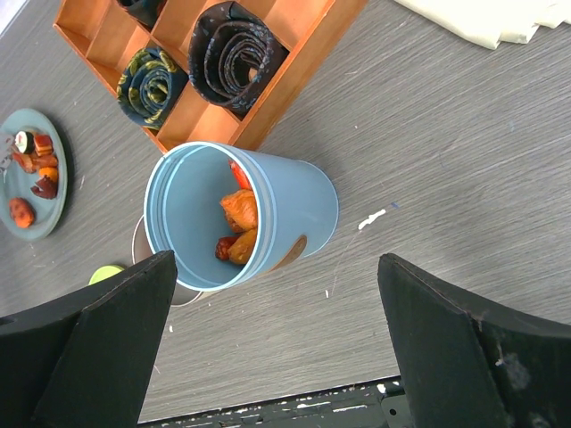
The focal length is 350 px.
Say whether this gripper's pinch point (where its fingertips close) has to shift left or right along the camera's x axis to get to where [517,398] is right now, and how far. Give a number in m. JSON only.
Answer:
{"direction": "right", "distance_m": 0.045}

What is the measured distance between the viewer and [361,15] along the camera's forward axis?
33.5 centimetres

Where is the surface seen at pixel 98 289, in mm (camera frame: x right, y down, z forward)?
(-53, 21, 100)

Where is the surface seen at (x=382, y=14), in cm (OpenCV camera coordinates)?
(9.6, -19.1, 32.7)

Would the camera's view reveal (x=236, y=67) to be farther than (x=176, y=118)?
No

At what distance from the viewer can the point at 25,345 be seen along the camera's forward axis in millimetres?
65

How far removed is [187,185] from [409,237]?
0.677 ft

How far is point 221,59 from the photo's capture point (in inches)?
14.09

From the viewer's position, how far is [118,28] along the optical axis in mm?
452

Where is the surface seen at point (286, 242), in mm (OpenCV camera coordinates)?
(4, 18, 259)

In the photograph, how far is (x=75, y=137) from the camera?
54.4 centimetres

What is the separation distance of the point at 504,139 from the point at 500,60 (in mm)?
66

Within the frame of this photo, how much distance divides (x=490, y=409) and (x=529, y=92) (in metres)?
0.297

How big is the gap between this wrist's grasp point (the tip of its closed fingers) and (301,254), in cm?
16.4

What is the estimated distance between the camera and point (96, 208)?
530 mm

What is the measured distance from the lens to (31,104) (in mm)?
593

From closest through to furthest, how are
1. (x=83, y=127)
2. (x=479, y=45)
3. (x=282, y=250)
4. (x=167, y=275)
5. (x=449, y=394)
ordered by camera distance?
(x=449, y=394), (x=167, y=275), (x=282, y=250), (x=479, y=45), (x=83, y=127)

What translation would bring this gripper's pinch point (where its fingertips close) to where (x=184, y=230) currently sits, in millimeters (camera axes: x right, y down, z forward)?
(-78, -7, 143)

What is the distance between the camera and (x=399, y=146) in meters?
0.327

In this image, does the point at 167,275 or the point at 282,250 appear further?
the point at 282,250

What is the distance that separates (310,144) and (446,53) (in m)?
0.147

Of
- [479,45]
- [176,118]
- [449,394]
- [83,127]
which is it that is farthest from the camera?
[83,127]

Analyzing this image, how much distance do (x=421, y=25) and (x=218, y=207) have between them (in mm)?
248

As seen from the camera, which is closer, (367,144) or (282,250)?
(282,250)

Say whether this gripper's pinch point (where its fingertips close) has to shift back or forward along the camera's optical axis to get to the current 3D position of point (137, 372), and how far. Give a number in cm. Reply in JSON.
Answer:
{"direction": "back", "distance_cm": 3.7}

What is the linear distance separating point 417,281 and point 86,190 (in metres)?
0.554

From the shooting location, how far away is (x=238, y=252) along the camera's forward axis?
296mm
